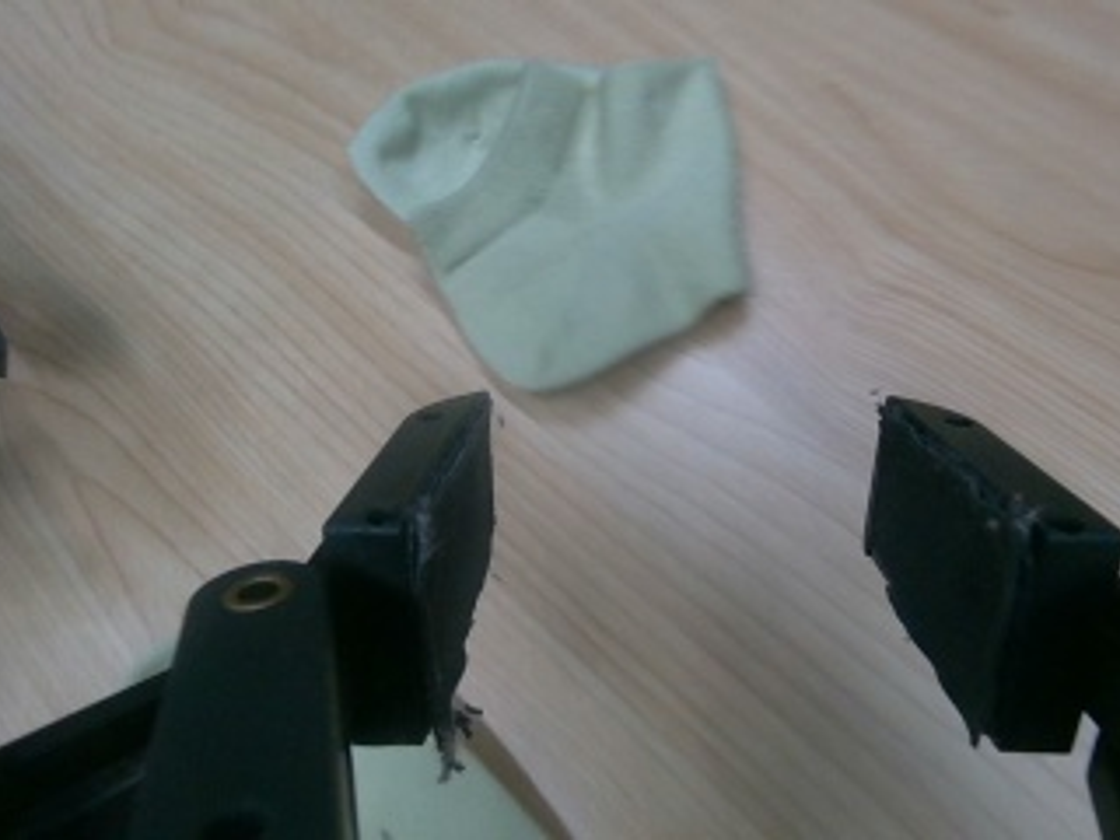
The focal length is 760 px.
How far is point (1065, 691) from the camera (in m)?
0.074
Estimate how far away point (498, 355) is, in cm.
19.8
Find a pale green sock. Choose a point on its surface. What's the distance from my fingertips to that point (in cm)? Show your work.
Where the fingertips would meet: at (667, 463), depth ≈ 11.2 cm
Pale green sock: at (551, 166), depth ≈ 21.1 cm
Ahead = object depth - fingertip depth = 21.1 - 11.2 = 9.9 cm
Right of the fingertips ≈ -2.4 cm
Down from the fingertips ≈ -7.7 cm
Total distance = √(ahead² + right² + down²) = √(9.9² + (-2.4)² + (-7.7)²) = 12.8 cm
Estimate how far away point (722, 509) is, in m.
0.182
